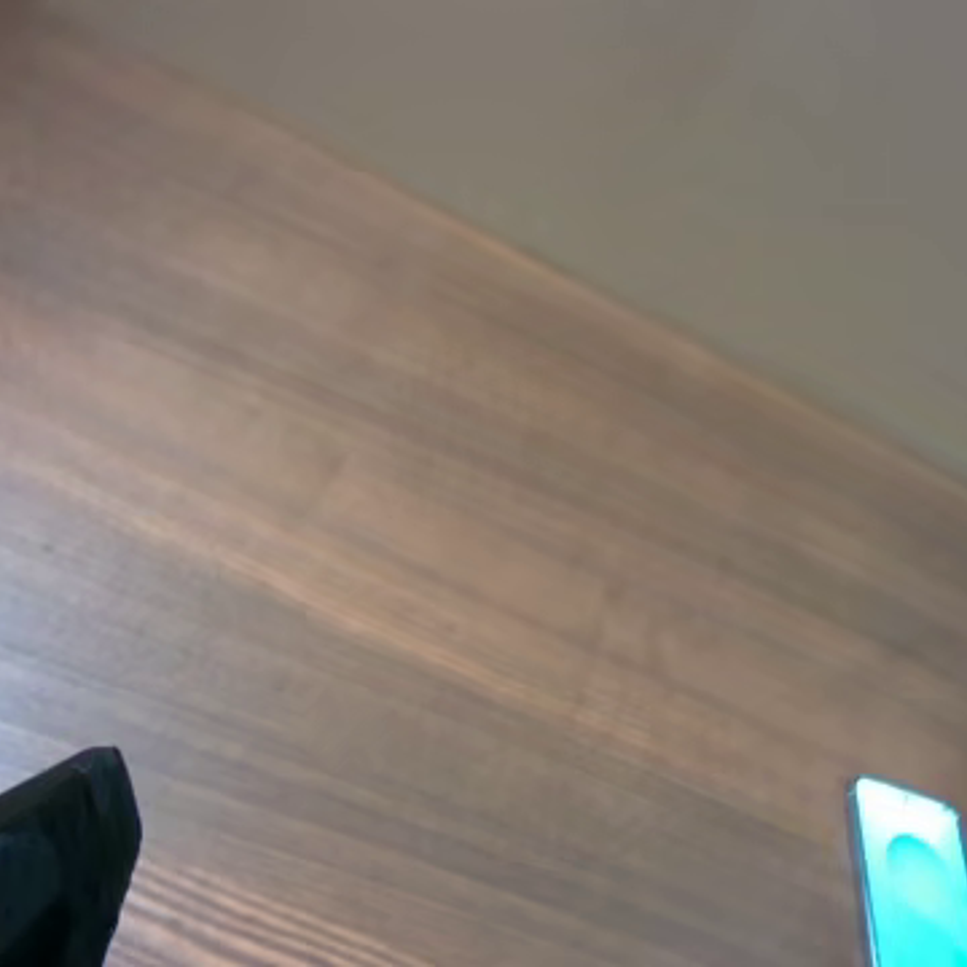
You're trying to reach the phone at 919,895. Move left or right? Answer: Right, judging by the image.
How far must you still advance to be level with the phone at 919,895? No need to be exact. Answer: 23 cm from the fingertips.
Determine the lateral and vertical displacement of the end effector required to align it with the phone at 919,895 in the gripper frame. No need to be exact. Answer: Go 18 cm right and 31 cm down.
